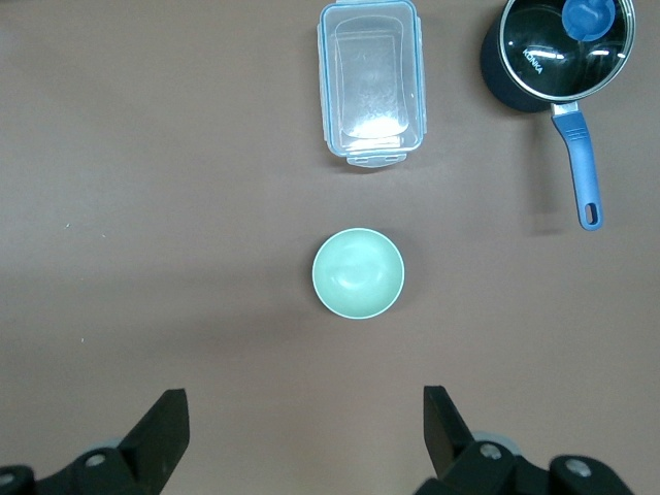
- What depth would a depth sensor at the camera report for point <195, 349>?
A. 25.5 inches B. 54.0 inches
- A. 25.5 inches
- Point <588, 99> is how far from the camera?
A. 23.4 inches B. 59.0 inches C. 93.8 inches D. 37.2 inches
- A. 23.4 inches
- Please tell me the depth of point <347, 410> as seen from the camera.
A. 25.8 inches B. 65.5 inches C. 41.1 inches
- A. 25.8 inches
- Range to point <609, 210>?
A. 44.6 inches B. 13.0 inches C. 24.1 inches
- C. 24.1 inches
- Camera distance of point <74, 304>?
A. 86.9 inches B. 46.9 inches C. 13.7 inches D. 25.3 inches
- D. 25.3 inches
